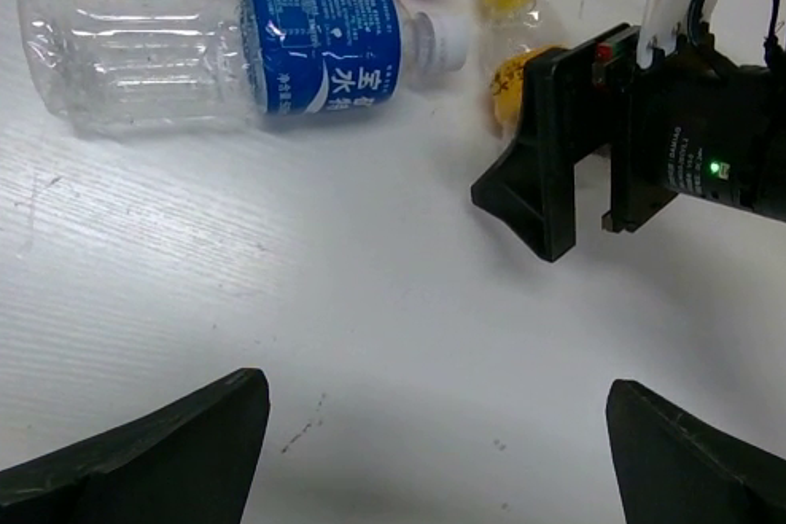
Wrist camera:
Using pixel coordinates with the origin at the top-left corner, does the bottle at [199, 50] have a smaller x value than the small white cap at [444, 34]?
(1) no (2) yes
2
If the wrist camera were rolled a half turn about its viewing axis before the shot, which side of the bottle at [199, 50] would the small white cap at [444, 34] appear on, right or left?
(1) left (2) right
1
